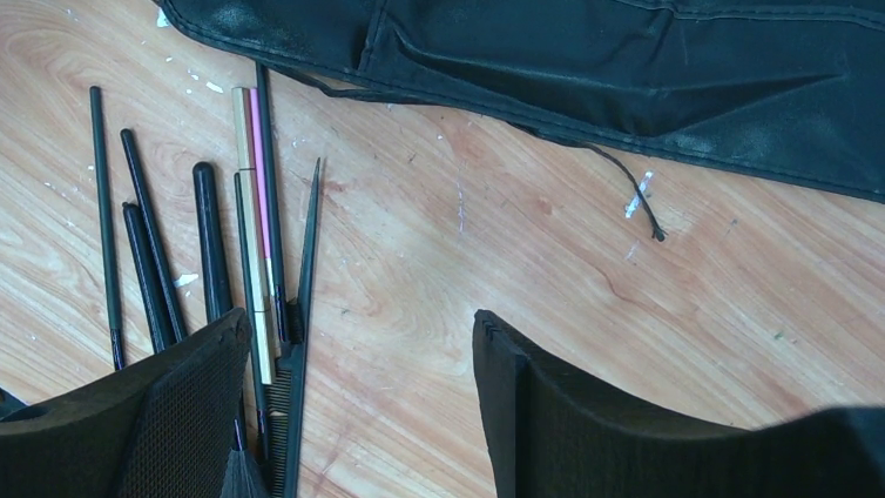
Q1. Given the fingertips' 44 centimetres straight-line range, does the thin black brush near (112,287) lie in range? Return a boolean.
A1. true

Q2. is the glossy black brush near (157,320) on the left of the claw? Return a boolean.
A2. true

